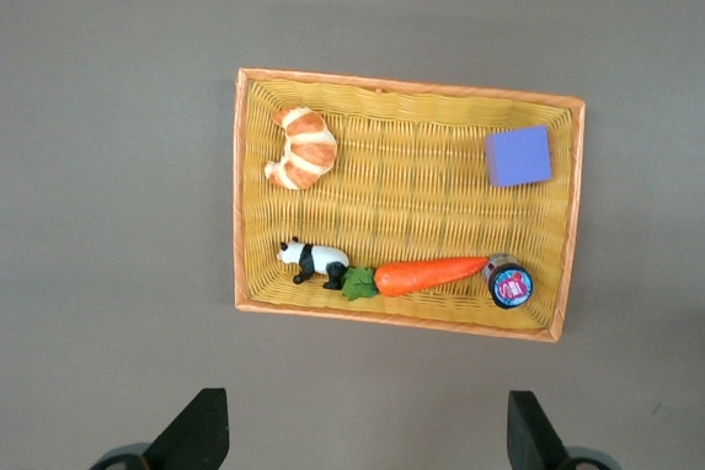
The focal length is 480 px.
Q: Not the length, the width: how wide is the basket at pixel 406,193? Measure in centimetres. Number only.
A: 28.0
